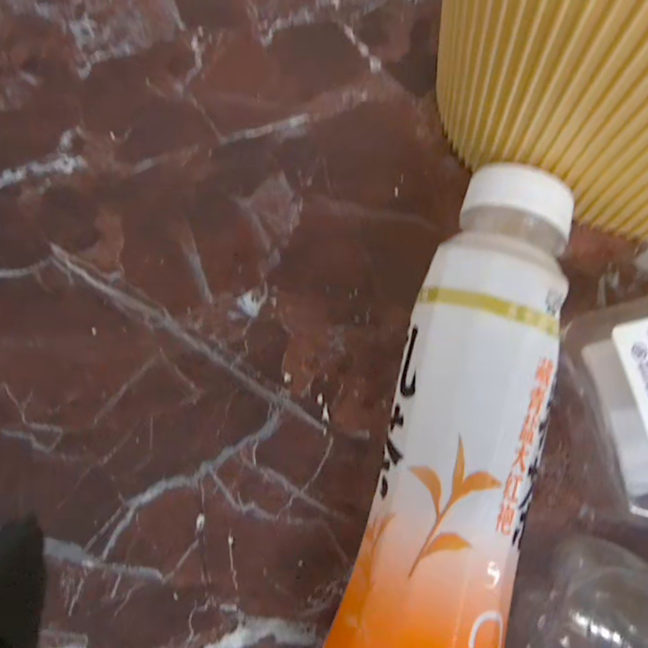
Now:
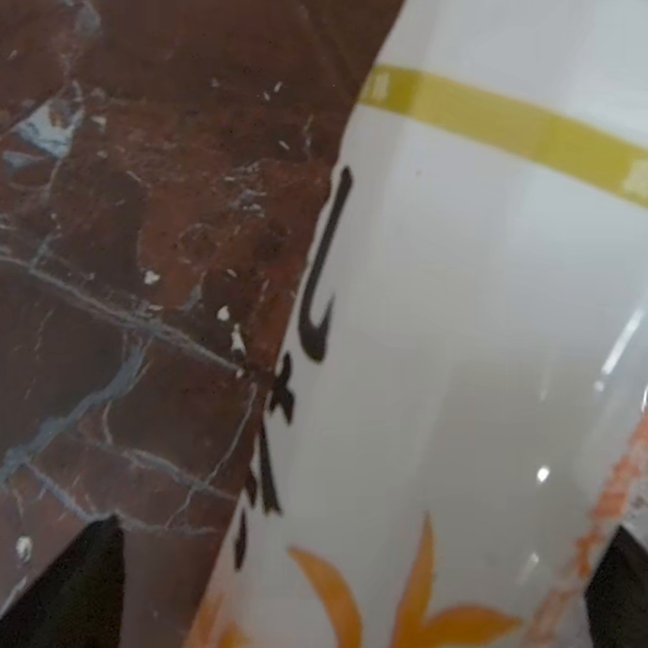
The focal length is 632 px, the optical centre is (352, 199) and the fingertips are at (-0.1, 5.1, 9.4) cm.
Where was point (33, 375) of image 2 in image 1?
[222, 423]
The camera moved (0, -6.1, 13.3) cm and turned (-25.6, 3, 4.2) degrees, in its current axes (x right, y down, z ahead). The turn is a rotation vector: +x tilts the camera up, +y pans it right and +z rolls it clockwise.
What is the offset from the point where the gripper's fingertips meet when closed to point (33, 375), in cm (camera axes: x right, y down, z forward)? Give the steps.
Match in image 1: (222, 423)
Lens distortion: small
With the camera's turn undone = (222, 423) rotated by (25.6, -3, -4.2) degrees = (201, 142)
Parallax in y = 142 - 375 = -233 px
Pixels from centre = 142 - 199 = -57 px
Depth = (focal length × move down - pixels from centre × move ahead) / parallax = (632 × (-6.1) - (-57) × 13.3) / (-233) = (-3855.2 - (-758.1)) / (-233) = -3097.1 / (-233) = 13.3 cm
Right of the camera ≈ -6.7 cm
Down from the camera ≈ 3.5 cm
Offset = (right, down, depth) - fingertips = (-6.7, 3.5, 13.3) - (-0.1, 5.1, 9.4) = (-6.6, -1.6, 3.9) cm
Between the fingers? no
